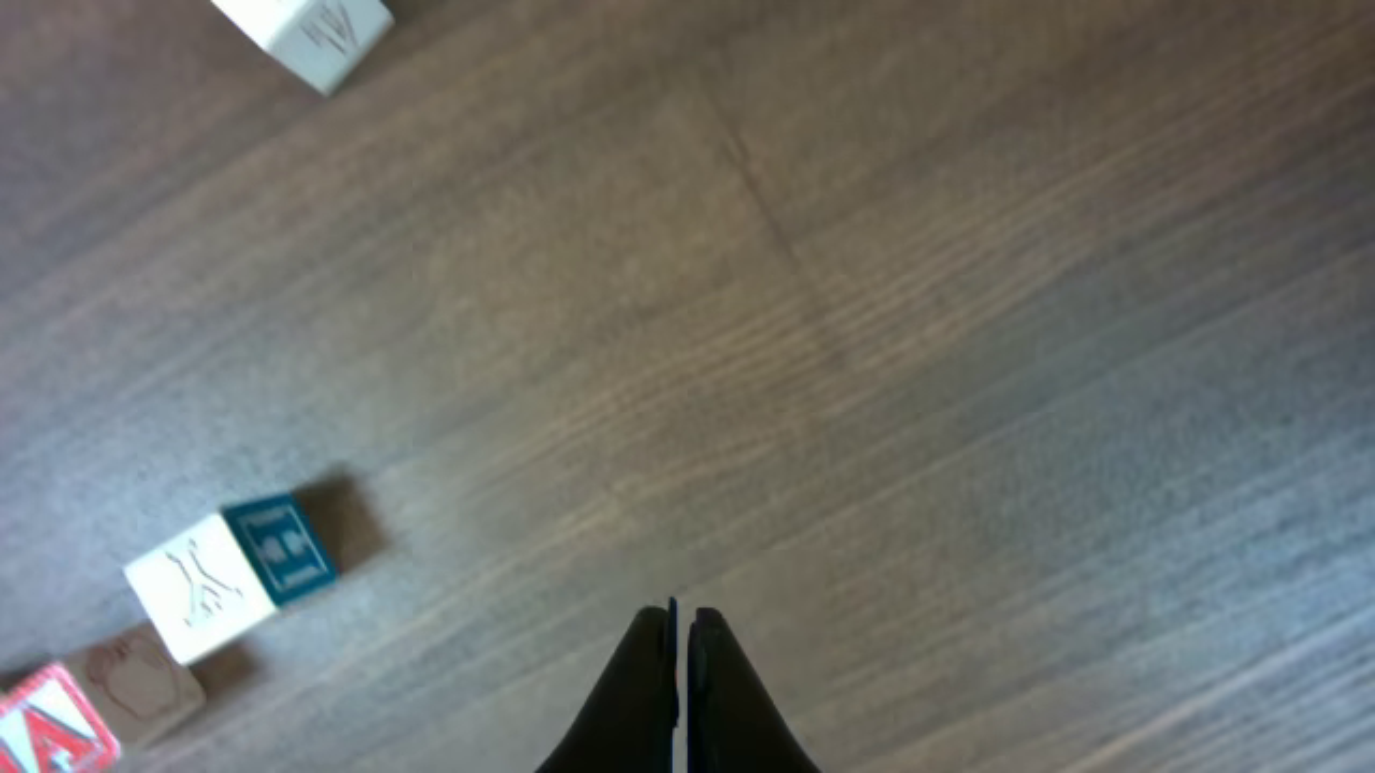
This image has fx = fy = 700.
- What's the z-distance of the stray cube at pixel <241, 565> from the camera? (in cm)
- Depth: 17.2 cm.
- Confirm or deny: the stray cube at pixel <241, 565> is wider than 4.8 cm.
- nope
